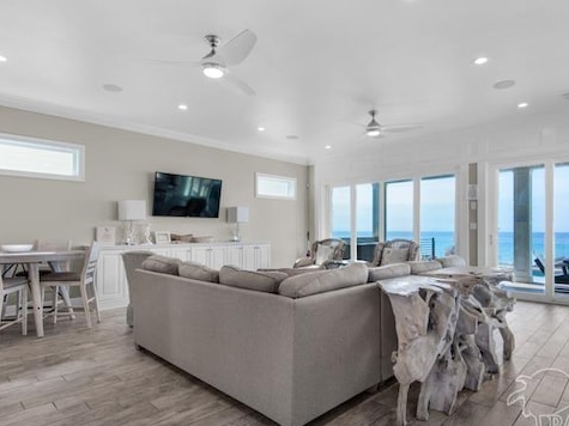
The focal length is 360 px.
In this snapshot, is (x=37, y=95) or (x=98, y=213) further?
(x=98, y=213)

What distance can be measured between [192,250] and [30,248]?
2.12m

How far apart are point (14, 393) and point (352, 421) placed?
2290 mm

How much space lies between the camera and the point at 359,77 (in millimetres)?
3930

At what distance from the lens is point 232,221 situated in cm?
695

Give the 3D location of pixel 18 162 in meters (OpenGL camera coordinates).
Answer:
(-3.47, 0.66, -4.84)

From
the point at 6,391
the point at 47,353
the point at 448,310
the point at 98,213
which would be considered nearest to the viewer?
the point at 448,310

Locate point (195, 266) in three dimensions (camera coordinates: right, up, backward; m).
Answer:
(-0.66, -0.40, -2.71)

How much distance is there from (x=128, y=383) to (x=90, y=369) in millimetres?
502

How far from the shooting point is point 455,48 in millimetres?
3270

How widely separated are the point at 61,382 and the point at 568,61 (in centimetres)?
532

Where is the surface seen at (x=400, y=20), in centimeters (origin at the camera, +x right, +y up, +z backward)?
(93, 152, -284)

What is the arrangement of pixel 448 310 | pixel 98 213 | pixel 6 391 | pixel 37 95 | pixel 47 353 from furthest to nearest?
pixel 98 213
pixel 37 95
pixel 47 353
pixel 6 391
pixel 448 310

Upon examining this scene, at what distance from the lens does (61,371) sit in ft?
9.44

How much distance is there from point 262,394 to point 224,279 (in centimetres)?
74

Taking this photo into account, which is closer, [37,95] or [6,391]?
[6,391]

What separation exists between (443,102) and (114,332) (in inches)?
193

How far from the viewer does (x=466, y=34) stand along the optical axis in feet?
9.93

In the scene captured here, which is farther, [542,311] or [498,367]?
[542,311]

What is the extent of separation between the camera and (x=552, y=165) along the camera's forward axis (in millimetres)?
5272

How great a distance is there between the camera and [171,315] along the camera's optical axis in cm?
283

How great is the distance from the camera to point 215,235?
687cm

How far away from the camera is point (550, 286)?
5282mm
